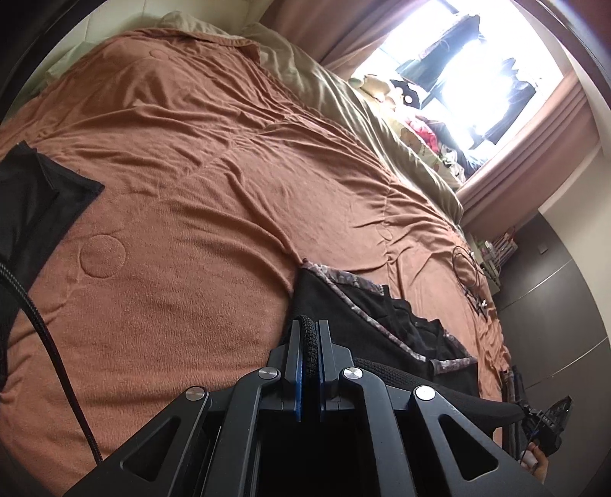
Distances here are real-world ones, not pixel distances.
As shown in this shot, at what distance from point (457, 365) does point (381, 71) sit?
1708 millimetres

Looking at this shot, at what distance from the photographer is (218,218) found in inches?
11.21

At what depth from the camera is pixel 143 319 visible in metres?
0.171

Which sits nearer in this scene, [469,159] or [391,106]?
[391,106]

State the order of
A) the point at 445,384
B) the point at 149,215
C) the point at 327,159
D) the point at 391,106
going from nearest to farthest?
the point at 149,215, the point at 445,384, the point at 327,159, the point at 391,106

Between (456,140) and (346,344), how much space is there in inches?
78.03

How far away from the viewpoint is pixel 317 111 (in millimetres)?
720

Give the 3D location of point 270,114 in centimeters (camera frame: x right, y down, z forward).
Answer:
(-10.2, -42.7, 55.7)

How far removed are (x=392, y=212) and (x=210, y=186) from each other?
512mm

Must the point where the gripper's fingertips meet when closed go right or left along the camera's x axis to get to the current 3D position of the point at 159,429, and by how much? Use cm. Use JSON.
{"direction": "left", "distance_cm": 4.3}

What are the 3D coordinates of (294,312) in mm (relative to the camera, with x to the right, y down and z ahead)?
(-14, 51, 262)

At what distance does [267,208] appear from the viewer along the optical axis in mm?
353

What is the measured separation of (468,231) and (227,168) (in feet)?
6.294

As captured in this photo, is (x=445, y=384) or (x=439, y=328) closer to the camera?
(x=445, y=384)

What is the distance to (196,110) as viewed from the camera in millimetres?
372

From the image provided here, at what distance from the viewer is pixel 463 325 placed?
556 mm

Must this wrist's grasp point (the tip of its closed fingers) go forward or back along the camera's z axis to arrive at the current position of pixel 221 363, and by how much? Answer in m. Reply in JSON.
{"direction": "forward", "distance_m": 0.064}

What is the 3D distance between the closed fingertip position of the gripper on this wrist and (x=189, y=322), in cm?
13.0

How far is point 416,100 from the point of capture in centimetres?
153.2

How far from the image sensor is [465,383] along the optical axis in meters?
0.383

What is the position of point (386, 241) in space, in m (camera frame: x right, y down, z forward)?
(0.188, -0.061, 0.540)

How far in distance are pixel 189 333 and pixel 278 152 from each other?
1.437ft

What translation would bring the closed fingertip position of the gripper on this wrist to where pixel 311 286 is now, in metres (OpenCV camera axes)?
(0.006, -0.009, 0.164)

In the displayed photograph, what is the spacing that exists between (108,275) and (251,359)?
16.5 centimetres

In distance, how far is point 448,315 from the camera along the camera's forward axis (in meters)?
0.531

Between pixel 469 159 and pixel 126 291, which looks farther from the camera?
pixel 469 159

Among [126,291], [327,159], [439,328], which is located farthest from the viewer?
[327,159]
